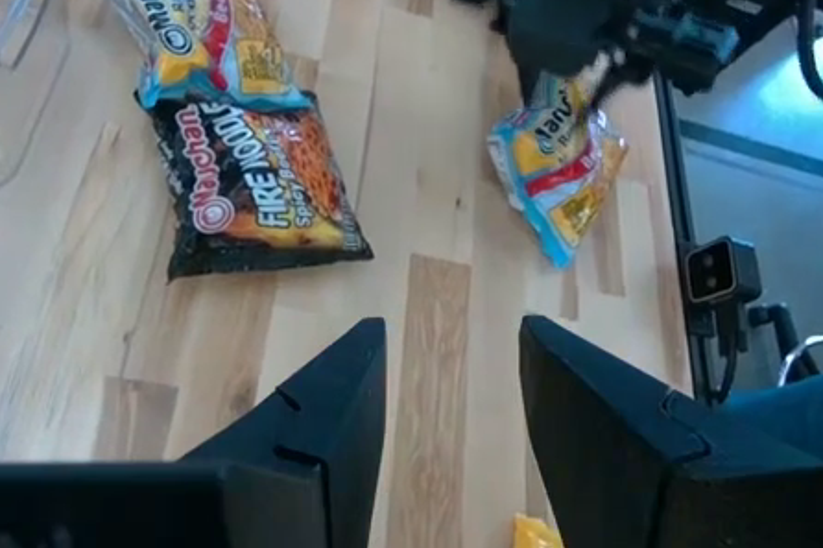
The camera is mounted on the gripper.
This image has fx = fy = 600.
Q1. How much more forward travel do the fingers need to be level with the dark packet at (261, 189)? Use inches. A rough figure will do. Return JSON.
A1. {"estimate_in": 10}

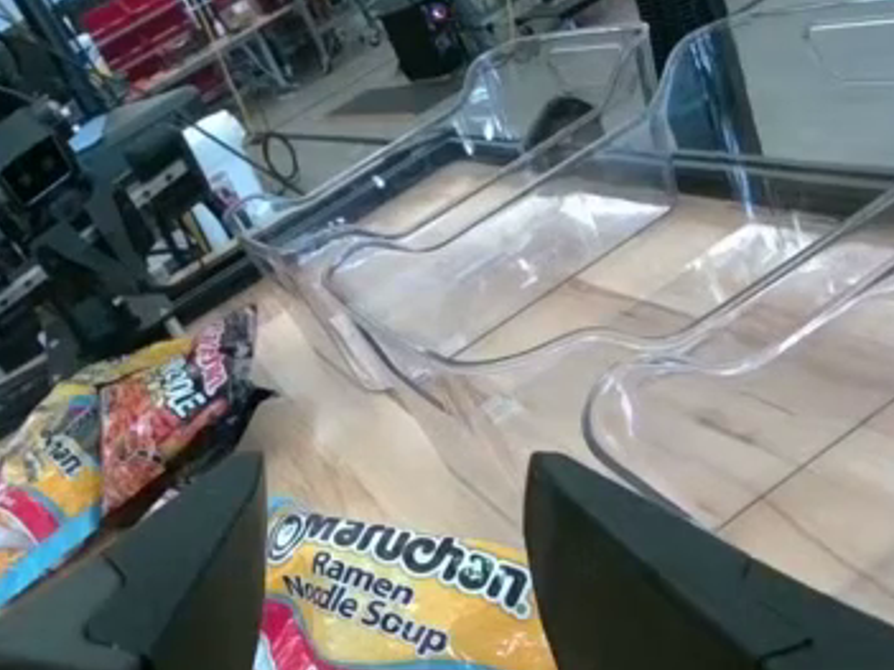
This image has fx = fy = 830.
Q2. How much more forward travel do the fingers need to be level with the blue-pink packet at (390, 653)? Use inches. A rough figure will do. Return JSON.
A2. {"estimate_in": 3}

